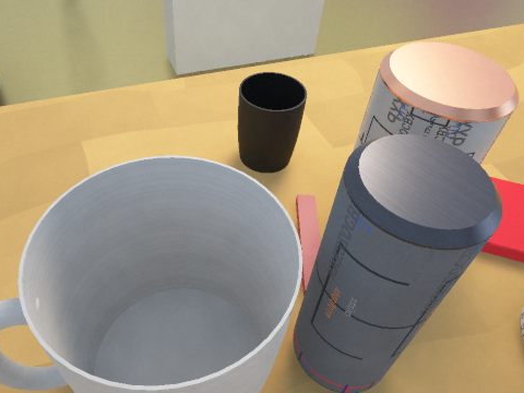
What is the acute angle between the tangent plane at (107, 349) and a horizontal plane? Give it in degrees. 0
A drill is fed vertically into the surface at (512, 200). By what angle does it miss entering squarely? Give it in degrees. 0
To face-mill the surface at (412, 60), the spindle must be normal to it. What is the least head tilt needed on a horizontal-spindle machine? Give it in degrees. 90
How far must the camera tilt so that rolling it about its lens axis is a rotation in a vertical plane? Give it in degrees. 47
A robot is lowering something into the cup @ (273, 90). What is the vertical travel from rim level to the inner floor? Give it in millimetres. 54
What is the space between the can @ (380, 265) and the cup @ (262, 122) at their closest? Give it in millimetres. 110
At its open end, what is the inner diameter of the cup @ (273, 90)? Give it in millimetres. 45
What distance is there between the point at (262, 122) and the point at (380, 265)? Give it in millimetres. 171
